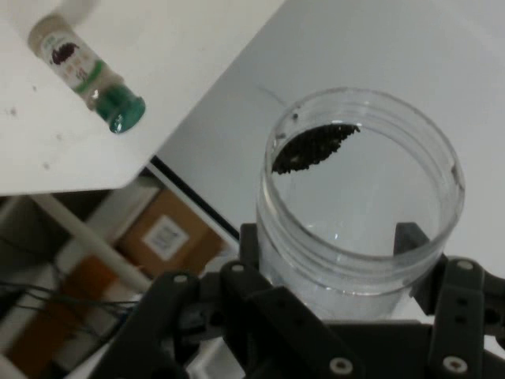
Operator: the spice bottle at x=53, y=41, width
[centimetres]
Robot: around 3.3 cm
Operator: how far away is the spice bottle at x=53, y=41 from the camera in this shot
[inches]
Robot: around 15.3 in
